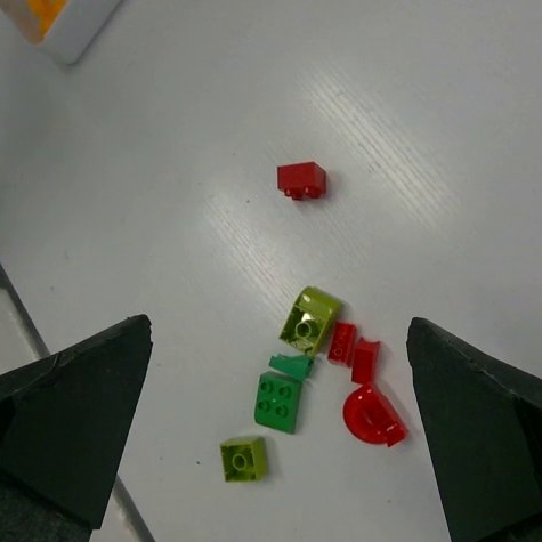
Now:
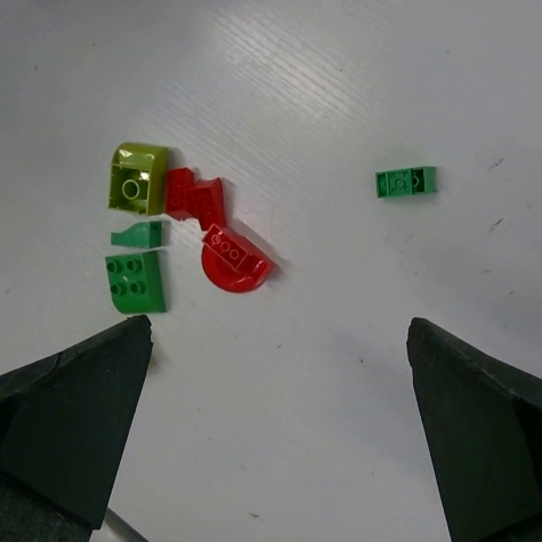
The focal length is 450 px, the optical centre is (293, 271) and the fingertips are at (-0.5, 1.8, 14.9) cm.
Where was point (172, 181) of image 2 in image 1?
[338, 333]
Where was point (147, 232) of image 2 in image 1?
[305, 367]
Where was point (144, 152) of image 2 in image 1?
[322, 302]
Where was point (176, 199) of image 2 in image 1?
[339, 350]
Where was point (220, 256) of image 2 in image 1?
[361, 408]
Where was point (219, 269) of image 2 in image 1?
[356, 418]
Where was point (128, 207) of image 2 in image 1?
[296, 343]
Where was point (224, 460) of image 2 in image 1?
out of view
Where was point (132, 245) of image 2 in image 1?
[287, 373]
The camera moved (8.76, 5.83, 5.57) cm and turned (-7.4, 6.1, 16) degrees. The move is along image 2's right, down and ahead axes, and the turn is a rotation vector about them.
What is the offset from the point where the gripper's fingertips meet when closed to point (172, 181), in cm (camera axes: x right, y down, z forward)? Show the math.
Match in image 1: (338, 333)
Lens distortion: small
With the camera's turn undone = (338, 333) rotated by (7.4, -6.1, -16) degrees = (297, 267)
Disparity in x = 297 - 172 = 125 px
Pixels from centre = 297 - 293 = 4 px
Depth = (focal length * move right - pixels from centre * move ahead) / disparity = (450 * 8.76 - 4 * 5.57) / 125 = (3942 - 22.28) / 125 = 3919.72 / 125 = 31.4 cm
Right of the camera = (x - centre x) * depth / focal length = (172 - 293) * 31.4 / 450 = -8.4 cm
Down from the camera = (y - centre y) * depth / focal length = (181 - 271) * 31.4 / 450 = -6.3 cm
Offset = (right, down, depth) - fingertips = (-8.4, -6.3, 31.4) - (-0.5, 1.8, 14.9) = (-7.9, -8.1, 16.5) cm
Between the fingers? no
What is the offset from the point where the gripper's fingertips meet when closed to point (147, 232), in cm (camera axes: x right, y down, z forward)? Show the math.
Match in image 1: (305, 367)
Lens distortion: small
With the camera's turn undone = (305, 367) rotated by (7.4, -6.1, -16) degrees = (275, 308)
Disparity in x = 275 - 147 = 128 px
Pixels from centre = 275 - 293 = -18 px
Depth = (focal length * move right - pixels from centre * move ahead) / disparity = (450 * 8.76 - (-18) * 5.57) / 128 = (3942 - (-100.26)) / 128 = 4042.26 / 128 = 31.6 cm
Right of the camera = (x - centre x) * depth / focal length = (147 - 293) * 31.6 / 450 = -10.3 cm
Down from the camera = (y - centre y) * depth / focal length = (232 - 271) * 31.6 / 450 = -2.7 cm
Offset = (right, down, depth) - fingertips = (-10.3, -2.7, 31.6) - (-0.5, 1.8, 14.9) = (-9.8, -4.5, 16.7) cm
Between the fingers? no
